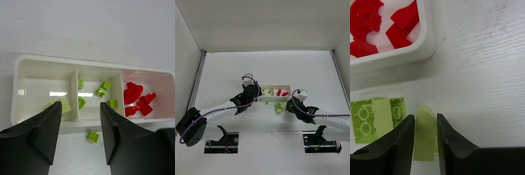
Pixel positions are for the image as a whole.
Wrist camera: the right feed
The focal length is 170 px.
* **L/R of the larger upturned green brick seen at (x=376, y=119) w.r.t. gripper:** left
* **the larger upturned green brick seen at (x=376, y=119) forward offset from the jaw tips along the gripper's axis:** 0.3 in
